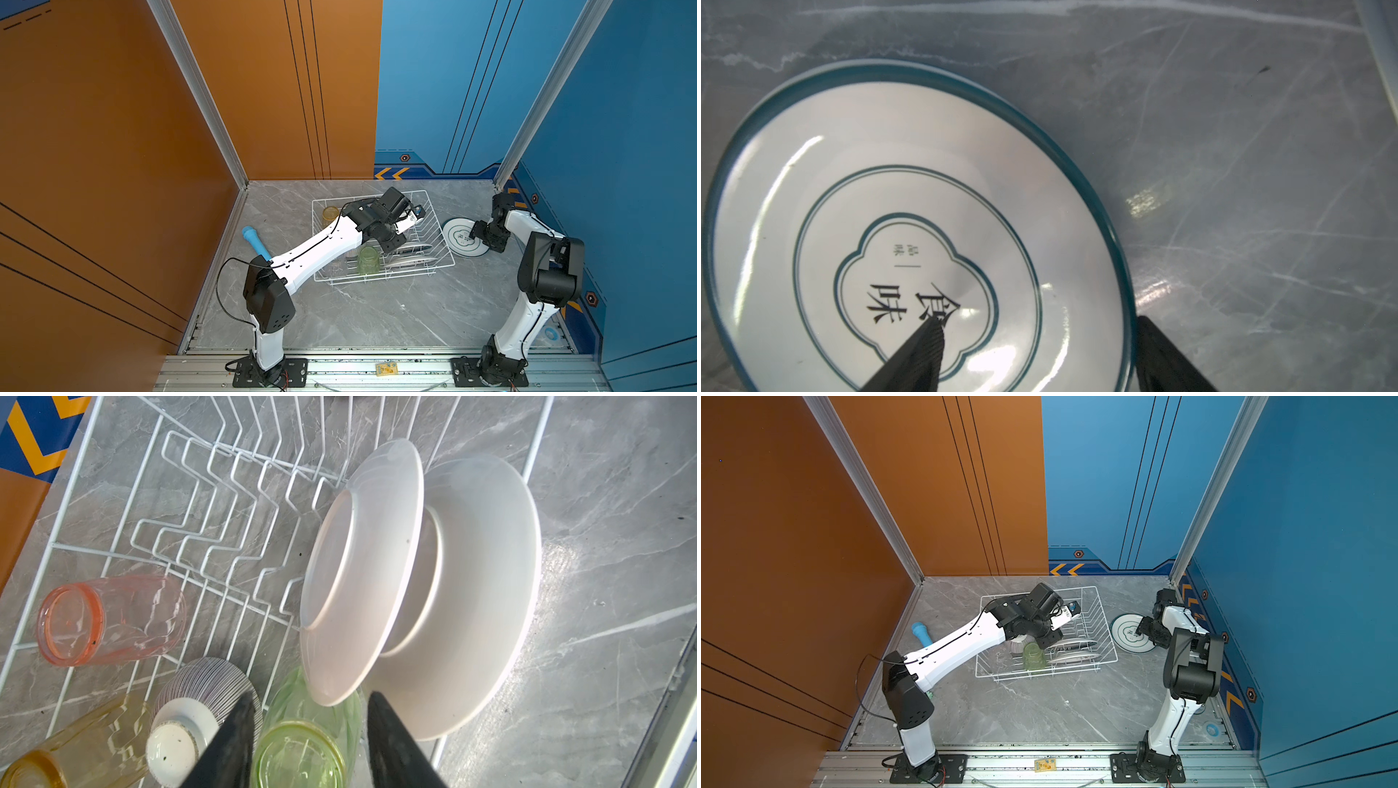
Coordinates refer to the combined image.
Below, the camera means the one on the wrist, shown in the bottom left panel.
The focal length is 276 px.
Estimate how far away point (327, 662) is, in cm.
16.0
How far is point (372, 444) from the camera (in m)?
0.300
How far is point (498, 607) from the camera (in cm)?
12.0
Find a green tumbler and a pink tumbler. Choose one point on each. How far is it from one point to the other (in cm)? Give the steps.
Green tumbler: pixel (299, 761), depth ≈ 17.4 cm
Pink tumbler: pixel (111, 620), depth ≈ 22.5 cm
Offset in the image plane ≈ 17.1 cm
Depth offset = 22.5 - 17.4 = 5.1 cm
Total distance = √(offset in the image plane² + depth offset²) = √(17.1² + 5.1²) = 17.8 cm
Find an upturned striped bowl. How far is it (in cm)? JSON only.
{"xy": [200, 693], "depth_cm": 24.3}
